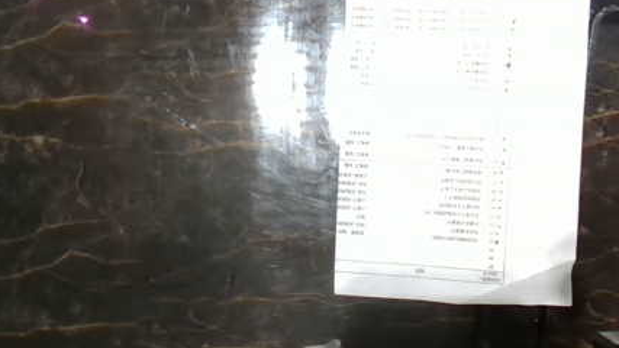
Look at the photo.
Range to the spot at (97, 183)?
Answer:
Approx. 43.3 centimeters.
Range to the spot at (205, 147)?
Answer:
Approx. 42.9 centimeters.
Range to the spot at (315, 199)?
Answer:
Approx. 42.3 centimeters.
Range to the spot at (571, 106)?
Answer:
Approx. 40.2 centimeters.
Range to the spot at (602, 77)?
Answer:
Approx. 41.2 centimeters.
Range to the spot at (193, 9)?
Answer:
Approx. 43.0 centimeters.
